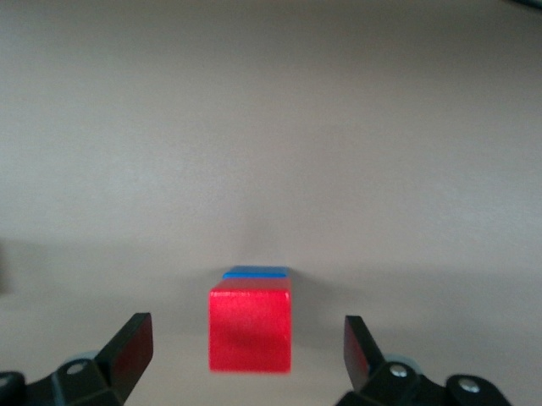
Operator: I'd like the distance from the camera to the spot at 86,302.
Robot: About 301 millimeters
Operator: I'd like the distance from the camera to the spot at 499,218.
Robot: About 282 millimeters
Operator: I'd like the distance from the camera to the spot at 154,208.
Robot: About 302 millimeters
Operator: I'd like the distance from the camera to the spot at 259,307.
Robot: About 193 millimeters
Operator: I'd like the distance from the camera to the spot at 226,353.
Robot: About 192 millimeters
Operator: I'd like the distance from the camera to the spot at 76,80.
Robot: About 315 millimeters
